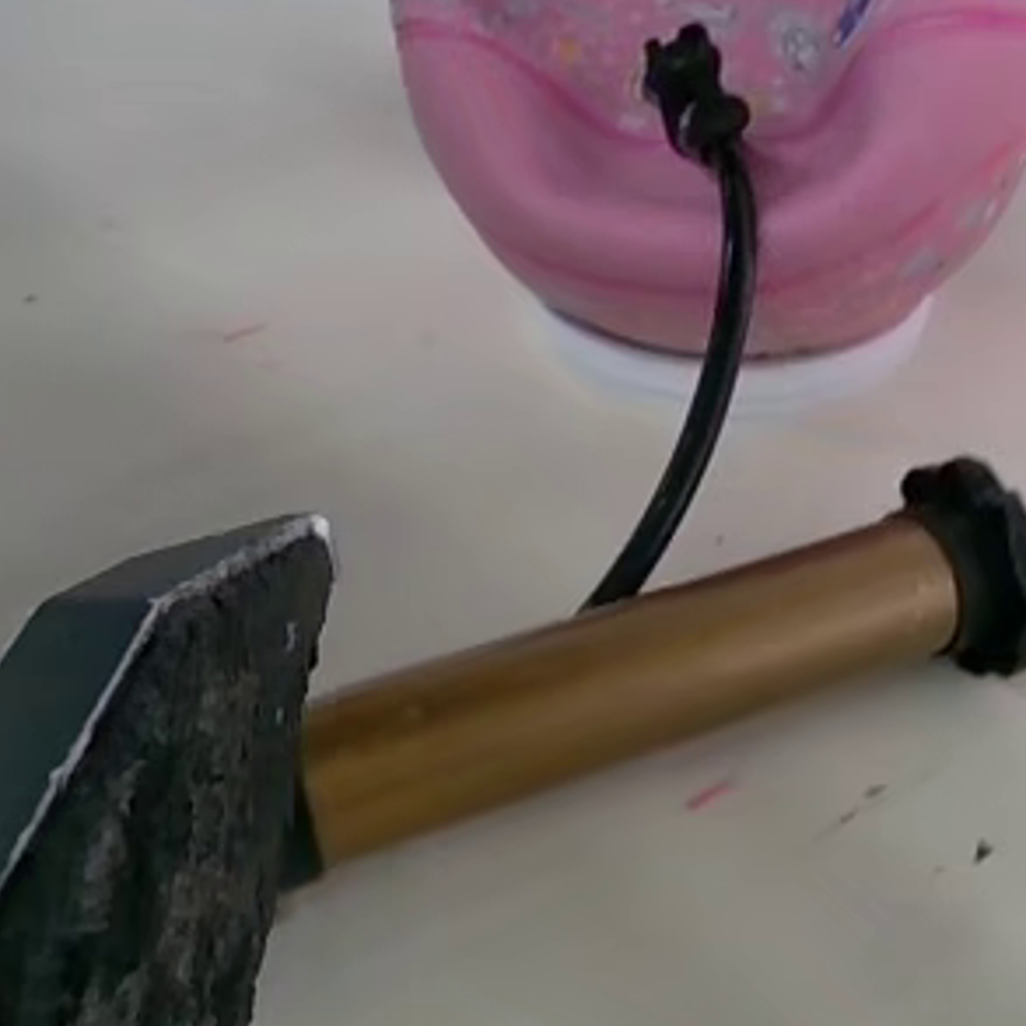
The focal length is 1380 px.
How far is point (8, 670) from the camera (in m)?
0.070
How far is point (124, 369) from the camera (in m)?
0.389
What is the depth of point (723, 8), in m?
0.358
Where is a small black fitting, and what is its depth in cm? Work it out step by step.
Location: (978, 523)
Edge pixels: (951, 461), (1019, 671)
Size in pixels = sqrt((1019 - 951)**2 + (671 - 461)**2) = 221 px
Physical size ~ 4.4 cm
Distance = focal length * physical size / size in pixels = 1380 * 4.4 / 221 = 27.5 cm
